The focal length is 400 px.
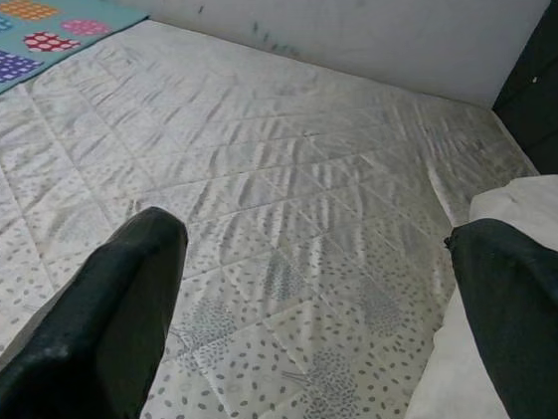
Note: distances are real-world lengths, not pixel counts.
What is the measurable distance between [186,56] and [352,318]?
91.9 cm

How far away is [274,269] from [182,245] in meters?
0.50

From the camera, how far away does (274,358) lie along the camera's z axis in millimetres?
477

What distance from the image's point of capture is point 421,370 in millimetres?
506

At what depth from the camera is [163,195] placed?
66.5cm

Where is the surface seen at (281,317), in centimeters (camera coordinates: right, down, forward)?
(0.5, 14.0, 52.5)

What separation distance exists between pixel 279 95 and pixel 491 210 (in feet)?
2.05

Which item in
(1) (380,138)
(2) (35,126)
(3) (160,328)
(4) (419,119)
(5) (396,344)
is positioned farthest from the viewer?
(4) (419,119)

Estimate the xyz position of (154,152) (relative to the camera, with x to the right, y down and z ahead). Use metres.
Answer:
(-0.227, -0.104, 0.754)

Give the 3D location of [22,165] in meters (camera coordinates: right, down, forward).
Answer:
(-0.406, -0.069, 0.655)

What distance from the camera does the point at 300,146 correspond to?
2.928ft

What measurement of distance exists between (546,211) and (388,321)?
294 mm

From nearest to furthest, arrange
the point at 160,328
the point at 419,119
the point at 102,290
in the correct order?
the point at 102,290
the point at 160,328
the point at 419,119

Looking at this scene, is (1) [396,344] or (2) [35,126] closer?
(1) [396,344]

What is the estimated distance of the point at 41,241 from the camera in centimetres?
54.3

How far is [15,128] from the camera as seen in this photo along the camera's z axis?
72.8 cm

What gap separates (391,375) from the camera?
49.1 cm

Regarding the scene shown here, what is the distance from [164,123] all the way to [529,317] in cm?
84.5

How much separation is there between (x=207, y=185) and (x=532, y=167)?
87.1 cm

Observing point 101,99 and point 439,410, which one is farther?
point 101,99

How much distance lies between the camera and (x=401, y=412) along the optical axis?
456 mm

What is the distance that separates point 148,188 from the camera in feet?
2.20

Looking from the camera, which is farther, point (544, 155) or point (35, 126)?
point (544, 155)
